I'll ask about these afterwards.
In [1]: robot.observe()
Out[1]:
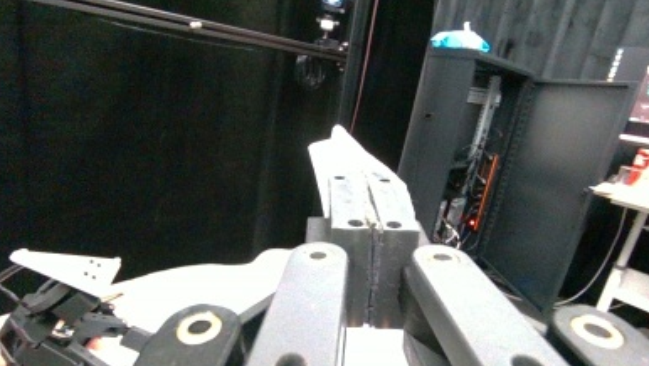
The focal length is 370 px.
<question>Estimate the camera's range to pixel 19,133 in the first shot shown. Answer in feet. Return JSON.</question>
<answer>{"answer_ft": 3.1}</answer>
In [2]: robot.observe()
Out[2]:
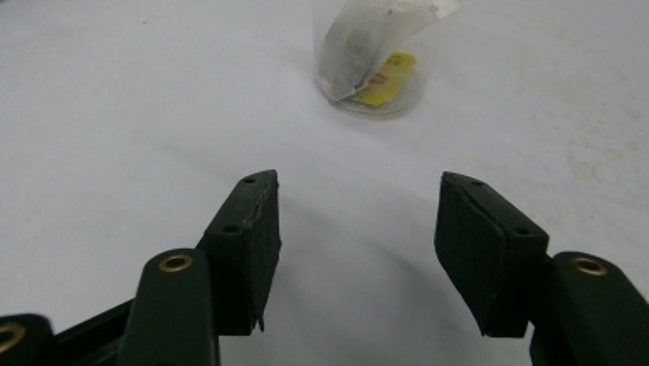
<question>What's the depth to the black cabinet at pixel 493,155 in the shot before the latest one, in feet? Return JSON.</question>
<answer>{"answer_ft": 6.4}</answer>
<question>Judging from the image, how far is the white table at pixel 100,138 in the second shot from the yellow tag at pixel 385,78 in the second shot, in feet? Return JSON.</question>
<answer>{"answer_ft": 0.4}</answer>
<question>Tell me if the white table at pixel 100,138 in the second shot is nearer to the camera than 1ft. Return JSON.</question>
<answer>{"answer": true}</answer>
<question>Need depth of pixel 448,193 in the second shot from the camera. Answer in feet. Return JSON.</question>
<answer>{"answer_ft": 0.3}</answer>
